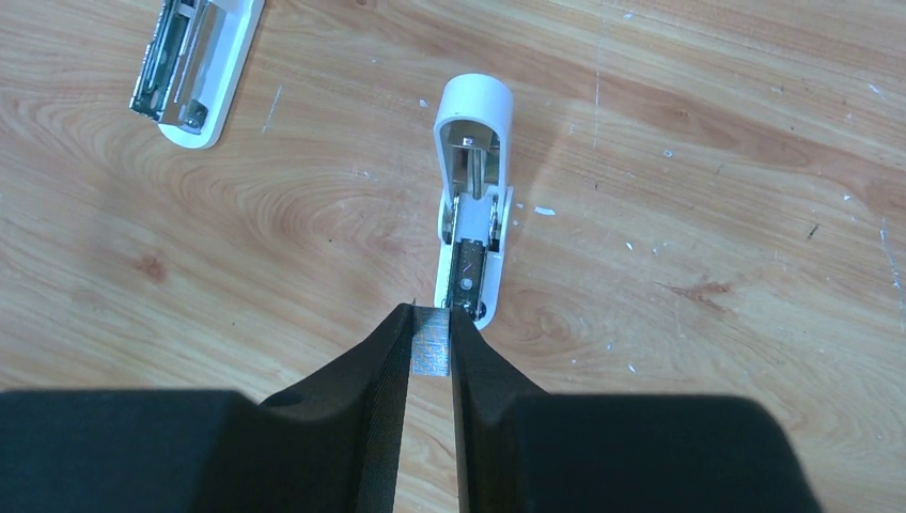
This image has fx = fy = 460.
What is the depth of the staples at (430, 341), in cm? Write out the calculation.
Actual size ≈ 2.1 cm
Edges: (430, 308), (430, 375)
Size in the image = 375 - 308 = 67 px
Distance from the camera = focal length · actual size / size in the image = 460 · 2.1 / 67 = 14.4 cm
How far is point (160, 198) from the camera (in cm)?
22.7
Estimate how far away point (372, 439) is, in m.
0.070
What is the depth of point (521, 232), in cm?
20.0
